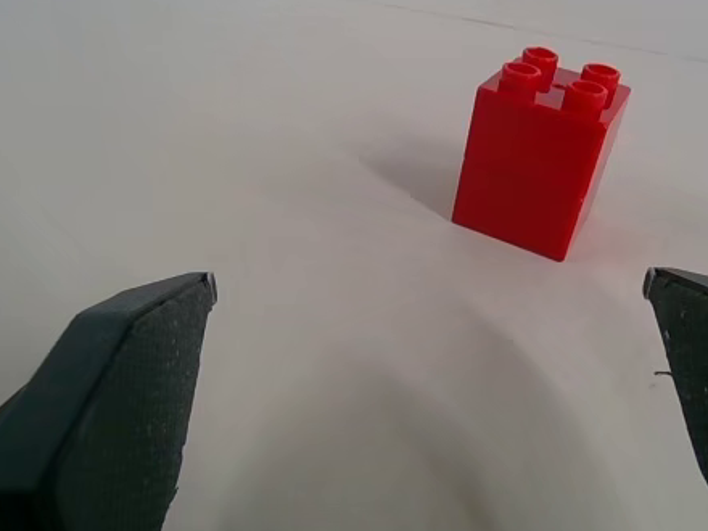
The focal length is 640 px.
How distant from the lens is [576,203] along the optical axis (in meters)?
0.161

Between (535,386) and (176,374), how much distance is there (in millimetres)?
77

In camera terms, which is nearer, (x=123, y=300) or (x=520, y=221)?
(x=123, y=300)

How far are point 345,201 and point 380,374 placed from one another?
7.1 cm

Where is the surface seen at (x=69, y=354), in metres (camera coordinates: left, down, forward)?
(0.030, 0.009, 0.070)

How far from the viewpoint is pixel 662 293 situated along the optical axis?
0.096 meters

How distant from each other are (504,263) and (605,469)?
67 mm

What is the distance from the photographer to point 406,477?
0.113m

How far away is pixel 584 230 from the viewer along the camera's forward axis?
0.603 feet

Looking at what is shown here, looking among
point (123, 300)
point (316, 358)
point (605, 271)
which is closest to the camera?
point (123, 300)

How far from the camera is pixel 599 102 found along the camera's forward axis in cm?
15.0

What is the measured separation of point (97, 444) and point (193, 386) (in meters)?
0.030

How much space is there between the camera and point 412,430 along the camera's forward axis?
4.77 inches

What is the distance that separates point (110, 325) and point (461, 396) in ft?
0.248

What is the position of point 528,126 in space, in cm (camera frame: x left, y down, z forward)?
(-4.4, -3.5, 15.8)

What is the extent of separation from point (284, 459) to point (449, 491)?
0.098 feet

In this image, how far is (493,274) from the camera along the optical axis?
16.4 cm

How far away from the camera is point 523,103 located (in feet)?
0.511

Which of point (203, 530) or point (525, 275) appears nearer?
point (203, 530)

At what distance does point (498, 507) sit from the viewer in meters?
0.109

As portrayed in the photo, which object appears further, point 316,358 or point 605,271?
point 605,271

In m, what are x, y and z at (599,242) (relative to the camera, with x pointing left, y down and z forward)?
(-0.071, -0.007, 0.179)

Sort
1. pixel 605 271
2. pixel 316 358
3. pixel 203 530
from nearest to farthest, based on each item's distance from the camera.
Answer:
pixel 203 530
pixel 316 358
pixel 605 271
